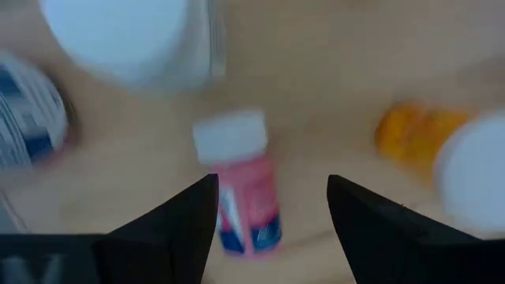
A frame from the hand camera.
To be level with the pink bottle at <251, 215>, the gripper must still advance 1.6 centimetres.
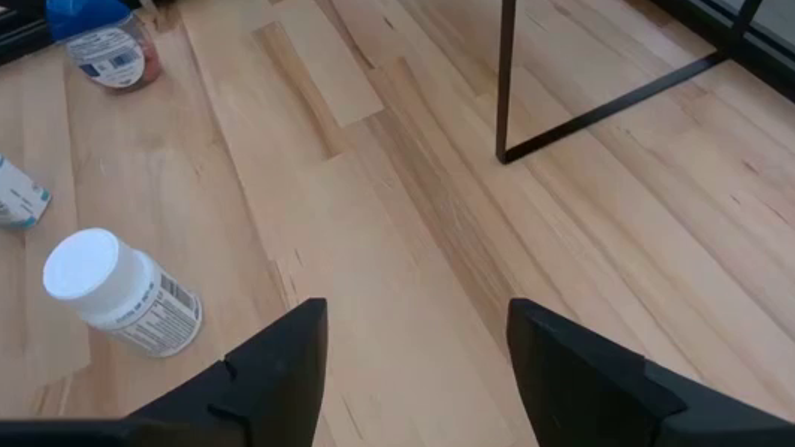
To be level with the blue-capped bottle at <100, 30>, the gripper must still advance 36.2 centimetres.
